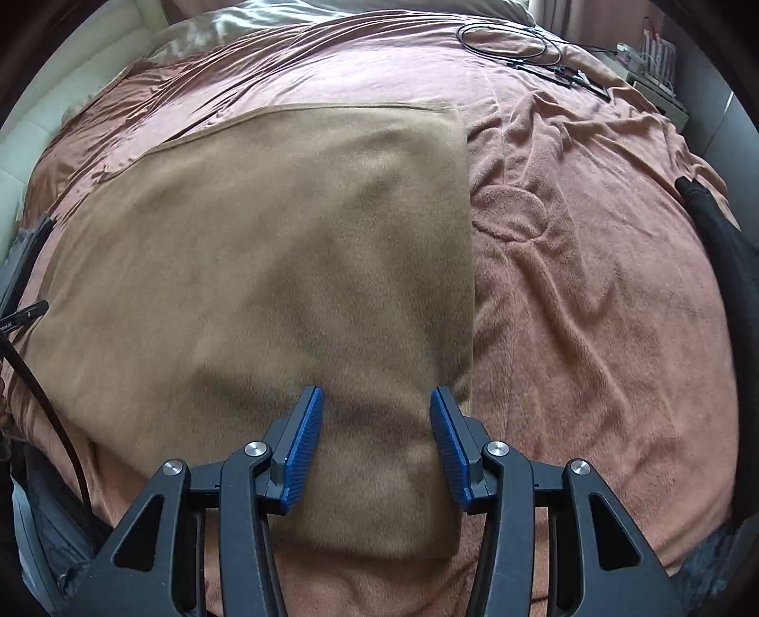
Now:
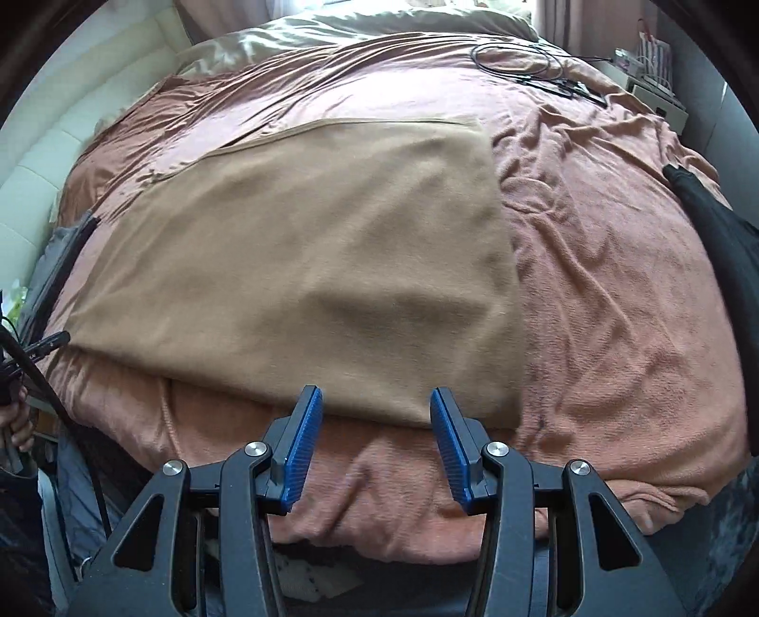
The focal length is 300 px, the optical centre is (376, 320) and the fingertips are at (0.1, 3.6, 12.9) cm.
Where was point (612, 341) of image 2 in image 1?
[600, 434]
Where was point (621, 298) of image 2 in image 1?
[620, 369]
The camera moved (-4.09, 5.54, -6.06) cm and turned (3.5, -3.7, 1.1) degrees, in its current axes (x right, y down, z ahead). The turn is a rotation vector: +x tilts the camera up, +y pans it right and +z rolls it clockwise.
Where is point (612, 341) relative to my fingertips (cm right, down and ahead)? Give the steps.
Match in image 1: (600, 434)
Lens distortion: too large to triangulate
Depth ≈ 17.8 cm
Right of the camera ≈ 18.3 cm
Down from the camera ≈ 1.6 cm
Offset = (right, down, depth) - fingertips = (18.3, 1.6, 17.8) - (0.1, 3.6, 12.9) = (18.2, -2.0, 4.9) cm
Would the fingertips close on that exact spot? no
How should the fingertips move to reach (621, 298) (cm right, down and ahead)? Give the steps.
Match in image 1: (620, 369)
Lens distortion: too large to triangulate
Depth ≈ 19.1 cm
Right of the camera ≈ 20.8 cm
Down from the camera ≈ -1.8 cm
Offset = (right, down, depth) - fingertips = (20.8, -1.8, 19.1) - (0.1, 3.6, 12.9) = (20.7, -5.4, 6.2) cm
Would the fingertips close on that exact spot? no
